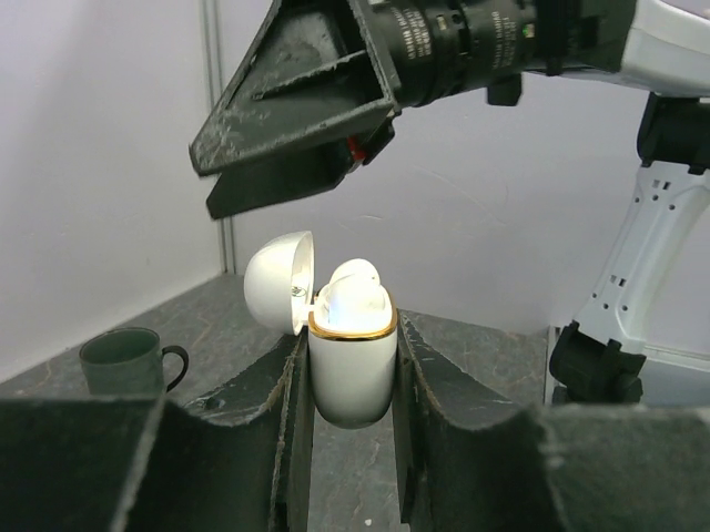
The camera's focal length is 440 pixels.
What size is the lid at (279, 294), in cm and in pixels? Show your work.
Actual size ≈ 2.7 cm
Edge pixels: (279, 237), (279, 330)
Apparent size = 330 − 237 = 93 px
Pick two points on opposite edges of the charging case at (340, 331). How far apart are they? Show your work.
Actual size ≈ 5.6 cm
Edge pixels: (276, 238), (389, 402)
Apparent size = √((389 − 276)² + (402 − 238)²) = 199 px
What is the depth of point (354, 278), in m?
0.118
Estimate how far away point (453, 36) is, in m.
0.227
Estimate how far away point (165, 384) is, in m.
0.613
